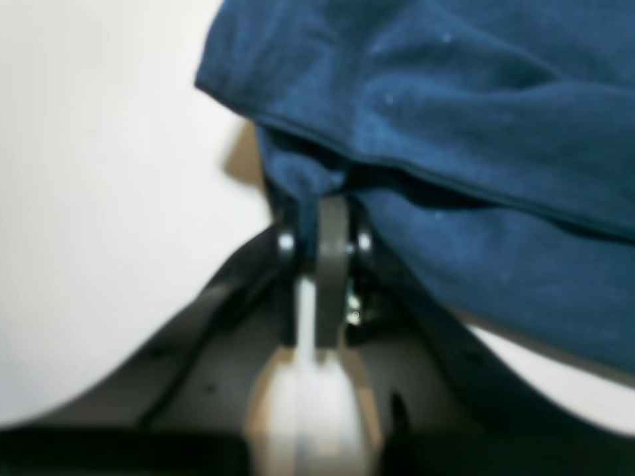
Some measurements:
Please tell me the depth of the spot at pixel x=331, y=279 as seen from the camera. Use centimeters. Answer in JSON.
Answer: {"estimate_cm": 9.5}
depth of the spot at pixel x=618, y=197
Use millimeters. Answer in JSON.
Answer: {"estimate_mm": 104}
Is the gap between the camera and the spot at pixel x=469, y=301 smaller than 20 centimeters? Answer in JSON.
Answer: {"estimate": true}
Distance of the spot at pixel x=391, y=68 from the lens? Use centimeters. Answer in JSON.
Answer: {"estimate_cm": 11.1}
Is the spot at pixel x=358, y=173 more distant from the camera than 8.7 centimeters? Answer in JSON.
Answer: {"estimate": true}
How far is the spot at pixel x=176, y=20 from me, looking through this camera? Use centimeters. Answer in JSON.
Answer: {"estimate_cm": 13.0}
